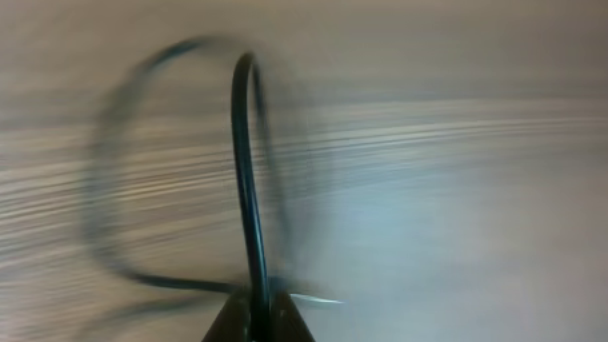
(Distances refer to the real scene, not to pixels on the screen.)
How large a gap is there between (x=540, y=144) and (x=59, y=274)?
308 millimetres

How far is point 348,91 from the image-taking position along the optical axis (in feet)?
0.76

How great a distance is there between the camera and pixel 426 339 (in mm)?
251

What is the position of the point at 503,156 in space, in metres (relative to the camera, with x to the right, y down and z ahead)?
(0.129, -0.009, 0.294)

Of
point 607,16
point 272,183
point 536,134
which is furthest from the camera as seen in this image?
point 607,16

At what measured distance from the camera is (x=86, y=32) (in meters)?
0.16

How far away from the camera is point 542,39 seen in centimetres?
32.4

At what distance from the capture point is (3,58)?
5.83 inches

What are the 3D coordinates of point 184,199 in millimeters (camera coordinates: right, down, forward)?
(-51, 12, 182)

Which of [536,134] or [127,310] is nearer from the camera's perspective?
[127,310]

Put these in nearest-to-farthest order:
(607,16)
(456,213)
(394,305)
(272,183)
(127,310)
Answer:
(127,310), (272,183), (394,305), (456,213), (607,16)

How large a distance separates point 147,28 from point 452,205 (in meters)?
0.20

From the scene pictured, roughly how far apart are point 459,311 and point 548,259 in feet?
0.31

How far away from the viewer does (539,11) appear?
0.32 meters

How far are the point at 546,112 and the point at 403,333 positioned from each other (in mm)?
192

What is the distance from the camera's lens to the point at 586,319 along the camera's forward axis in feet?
1.09

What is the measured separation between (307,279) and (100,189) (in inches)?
4.12

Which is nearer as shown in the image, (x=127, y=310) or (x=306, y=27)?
(x=127, y=310)

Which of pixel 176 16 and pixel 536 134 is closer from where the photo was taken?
pixel 176 16

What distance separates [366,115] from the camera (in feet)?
0.77

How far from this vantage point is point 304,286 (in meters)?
0.21

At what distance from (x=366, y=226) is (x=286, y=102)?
78 mm

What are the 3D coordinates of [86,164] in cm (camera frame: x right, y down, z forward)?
(-8.5, -0.2, 16.2)
